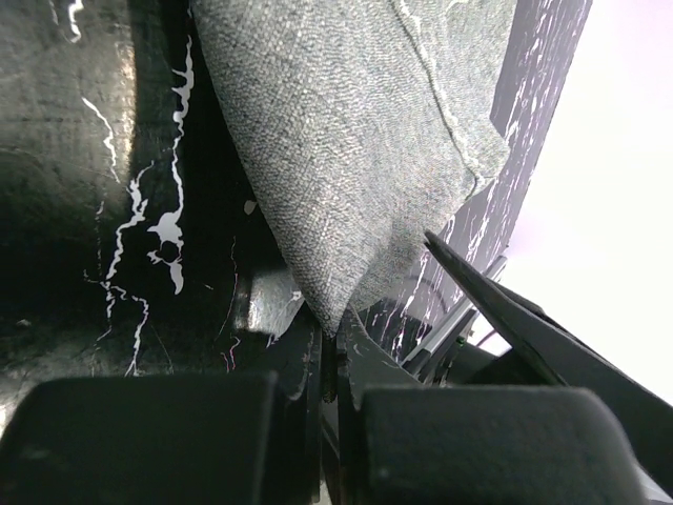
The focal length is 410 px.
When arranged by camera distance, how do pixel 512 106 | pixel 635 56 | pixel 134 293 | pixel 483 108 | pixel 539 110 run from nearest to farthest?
pixel 134 293
pixel 483 108
pixel 512 106
pixel 539 110
pixel 635 56

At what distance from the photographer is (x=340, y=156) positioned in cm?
12.8

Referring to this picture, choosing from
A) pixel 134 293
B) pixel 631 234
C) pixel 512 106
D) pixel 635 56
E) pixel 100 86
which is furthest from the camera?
pixel 631 234

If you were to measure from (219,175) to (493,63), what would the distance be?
0.685ft

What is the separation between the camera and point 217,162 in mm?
118

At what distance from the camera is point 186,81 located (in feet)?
0.33

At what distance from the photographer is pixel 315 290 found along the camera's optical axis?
0.414ft

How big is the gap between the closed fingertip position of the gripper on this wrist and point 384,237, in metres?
0.05

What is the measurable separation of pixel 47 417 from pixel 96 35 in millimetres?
80

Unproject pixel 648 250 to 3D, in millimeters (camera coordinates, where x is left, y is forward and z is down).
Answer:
(-485, 633, -9)

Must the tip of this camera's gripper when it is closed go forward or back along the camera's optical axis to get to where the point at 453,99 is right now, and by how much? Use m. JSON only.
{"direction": "forward", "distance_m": 0.070}

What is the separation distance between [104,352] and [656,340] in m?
0.82

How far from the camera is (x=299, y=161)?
0.381ft

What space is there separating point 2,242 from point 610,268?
785 millimetres

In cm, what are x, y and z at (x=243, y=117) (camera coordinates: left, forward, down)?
(2.5, 10.6, -3.6)

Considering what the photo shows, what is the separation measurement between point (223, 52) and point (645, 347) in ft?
2.70

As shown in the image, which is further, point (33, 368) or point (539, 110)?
point (539, 110)

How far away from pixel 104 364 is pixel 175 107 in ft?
0.23

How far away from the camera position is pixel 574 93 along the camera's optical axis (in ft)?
2.02

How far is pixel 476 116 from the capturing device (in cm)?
25.2

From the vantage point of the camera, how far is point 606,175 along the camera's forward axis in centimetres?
62.9

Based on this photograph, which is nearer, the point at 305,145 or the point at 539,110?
the point at 305,145

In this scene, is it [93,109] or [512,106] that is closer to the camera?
[93,109]

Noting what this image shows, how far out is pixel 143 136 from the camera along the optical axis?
0.318ft

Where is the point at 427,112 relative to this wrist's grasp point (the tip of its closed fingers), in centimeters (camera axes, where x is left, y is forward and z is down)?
(-4.5, 4.8, -8.9)

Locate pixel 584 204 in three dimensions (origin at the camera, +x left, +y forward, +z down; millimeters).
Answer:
(-399, 659, -84)

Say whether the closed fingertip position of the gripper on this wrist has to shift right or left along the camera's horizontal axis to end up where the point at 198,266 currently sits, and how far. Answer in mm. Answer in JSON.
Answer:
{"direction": "left", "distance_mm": 41}
